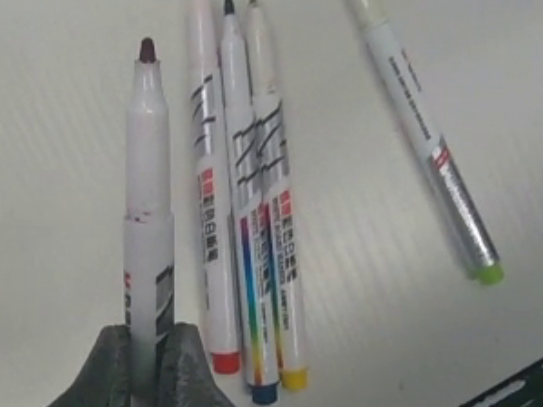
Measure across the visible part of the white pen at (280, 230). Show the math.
Real size ≈ 12.8 cm
Opposite edges: (259, 1), (295, 388)
Apparent size = sqrt((295 - 259)^2 + (388 - 1)^2) = 389 px
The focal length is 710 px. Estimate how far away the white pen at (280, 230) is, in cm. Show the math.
Distance from the camera = focal length * real size / apparent size = 710 * 12.8 / 389 = 23.4 cm
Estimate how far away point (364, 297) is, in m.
0.248
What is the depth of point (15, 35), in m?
0.218
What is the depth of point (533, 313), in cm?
26.2
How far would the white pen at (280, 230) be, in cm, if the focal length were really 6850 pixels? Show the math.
Distance from the camera = focal length * real size / apparent size = 6850 * 12.8 / 389 = 225.4 cm
